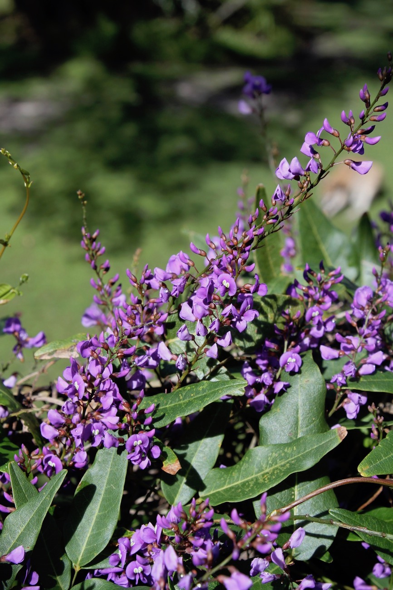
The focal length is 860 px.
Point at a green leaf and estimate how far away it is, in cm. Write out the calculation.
Position in the image: (298, 485)
Opposite edges: (303, 357), (305, 559)
Size in the image = √((305 − 303)² + (559 − 357)²) = 202 px
Actual size ≈ 7.0 cm
Depth = focal length × actual size / size in the image = 860 × 7.0 / 202 = 29.8 cm
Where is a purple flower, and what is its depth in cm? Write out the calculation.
Position in the image: (141, 449)
Opposite edges: (141, 432), (141, 468)
Size in the image = 468 − 432 = 36 px
Actual size ≈ 1.2 cm
Depth = focal length × actual size / size in the image = 860 × 1.2 / 36 = 28.7 cm
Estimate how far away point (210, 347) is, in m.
0.289
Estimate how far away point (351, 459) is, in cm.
32.8
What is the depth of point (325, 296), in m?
0.315
